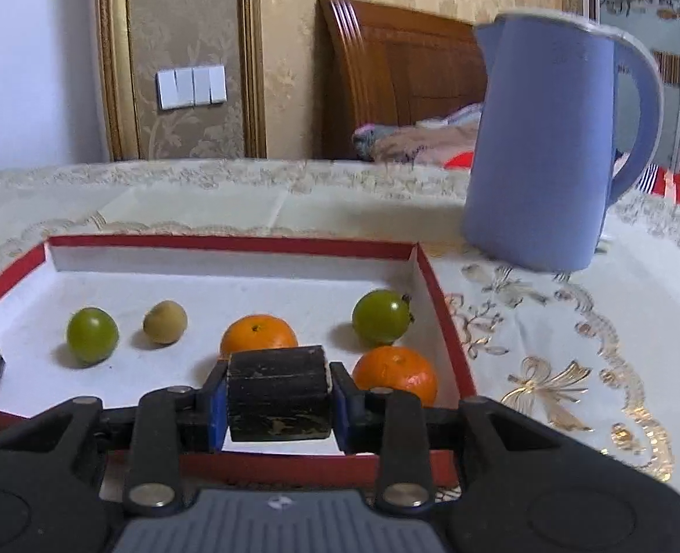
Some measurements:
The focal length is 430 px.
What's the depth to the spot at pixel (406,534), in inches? Roughly 2.0 inches
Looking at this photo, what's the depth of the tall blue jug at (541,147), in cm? Roughly 33.8 centimetres
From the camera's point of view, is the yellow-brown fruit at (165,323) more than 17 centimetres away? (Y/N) Y
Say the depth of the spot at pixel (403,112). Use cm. Roughly 129.4 centimetres
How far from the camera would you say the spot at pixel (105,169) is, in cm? Roughly 61.7 centimetres
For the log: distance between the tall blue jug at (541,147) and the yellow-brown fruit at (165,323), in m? Roughly 0.330 metres
